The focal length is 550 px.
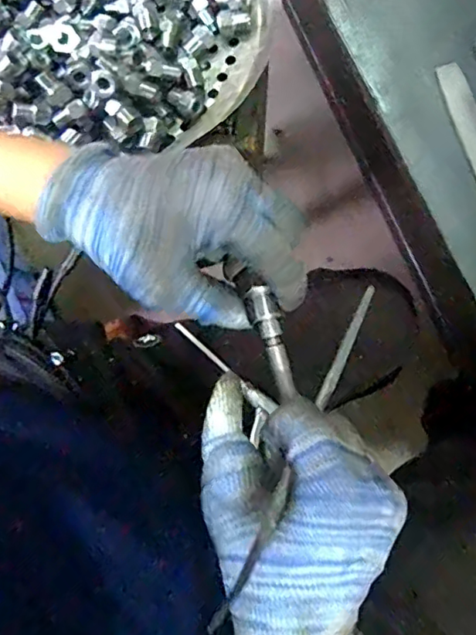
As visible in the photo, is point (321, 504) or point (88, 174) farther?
point (88, 174)

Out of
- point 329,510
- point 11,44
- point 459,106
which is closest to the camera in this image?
point 329,510

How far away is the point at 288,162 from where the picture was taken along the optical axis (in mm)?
1052

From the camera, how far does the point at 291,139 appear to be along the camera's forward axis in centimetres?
103.7

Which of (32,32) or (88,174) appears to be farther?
(32,32)

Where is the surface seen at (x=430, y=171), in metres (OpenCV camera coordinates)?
(0.149, -0.113, 0.407)

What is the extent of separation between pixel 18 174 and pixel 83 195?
0.051 meters

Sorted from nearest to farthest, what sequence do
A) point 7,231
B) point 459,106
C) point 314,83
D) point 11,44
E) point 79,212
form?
point 79,212
point 459,106
point 11,44
point 7,231
point 314,83

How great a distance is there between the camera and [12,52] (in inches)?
17.82

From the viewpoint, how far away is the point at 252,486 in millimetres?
249

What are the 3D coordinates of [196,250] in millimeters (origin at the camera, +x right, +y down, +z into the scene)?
(-19, -31, 255)

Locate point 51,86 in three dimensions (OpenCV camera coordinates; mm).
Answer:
(-154, -190, 449)

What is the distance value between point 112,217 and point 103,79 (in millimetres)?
242

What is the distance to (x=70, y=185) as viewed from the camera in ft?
0.838

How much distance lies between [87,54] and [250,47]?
146mm

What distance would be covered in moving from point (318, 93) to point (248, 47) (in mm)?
544

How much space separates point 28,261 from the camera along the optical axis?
1.746ft

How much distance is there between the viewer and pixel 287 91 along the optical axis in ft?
3.232

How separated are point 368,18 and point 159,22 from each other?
0.636 feet

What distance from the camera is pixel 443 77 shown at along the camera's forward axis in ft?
1.352

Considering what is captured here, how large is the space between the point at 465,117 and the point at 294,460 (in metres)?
0.312

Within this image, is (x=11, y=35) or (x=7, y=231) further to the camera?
(x=7, y=231)

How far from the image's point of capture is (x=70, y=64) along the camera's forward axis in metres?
0.462
